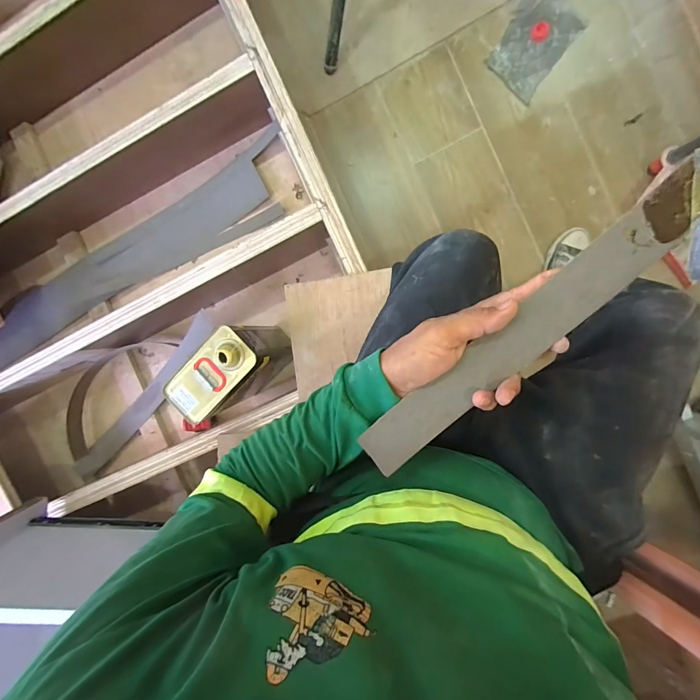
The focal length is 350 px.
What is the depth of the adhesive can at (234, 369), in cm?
71.5
